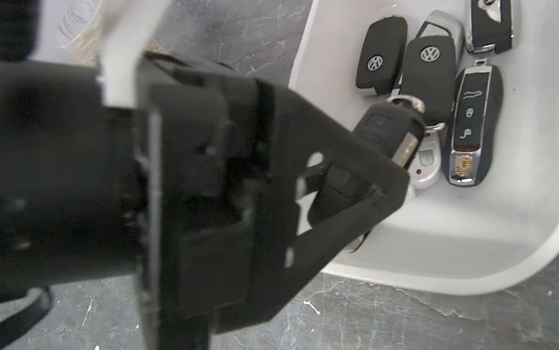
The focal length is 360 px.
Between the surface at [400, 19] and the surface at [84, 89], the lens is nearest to the surface at [84, 89].
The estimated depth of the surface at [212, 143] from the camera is 2.9 in.
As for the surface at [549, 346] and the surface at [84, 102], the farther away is the surface at [549, 346].
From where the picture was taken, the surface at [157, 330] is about 3.1 in away.
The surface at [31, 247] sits 3.3 in from the camera.
